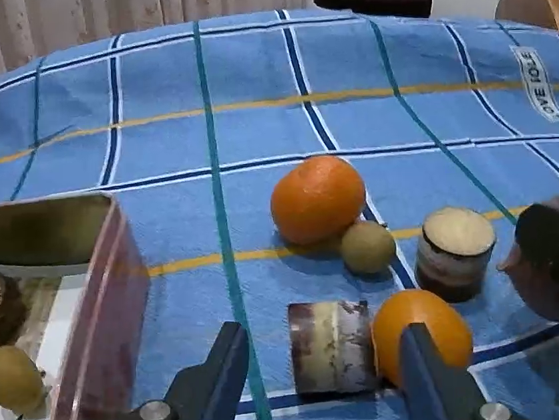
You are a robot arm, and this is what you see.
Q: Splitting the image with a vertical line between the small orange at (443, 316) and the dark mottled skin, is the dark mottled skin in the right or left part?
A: left
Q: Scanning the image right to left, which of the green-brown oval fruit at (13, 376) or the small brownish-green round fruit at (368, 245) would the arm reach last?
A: the green-brown oval fruit
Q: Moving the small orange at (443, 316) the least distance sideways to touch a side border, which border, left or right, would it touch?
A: right
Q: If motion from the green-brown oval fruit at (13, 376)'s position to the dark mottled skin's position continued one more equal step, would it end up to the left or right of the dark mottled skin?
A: right
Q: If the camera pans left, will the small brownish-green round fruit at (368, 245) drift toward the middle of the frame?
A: no
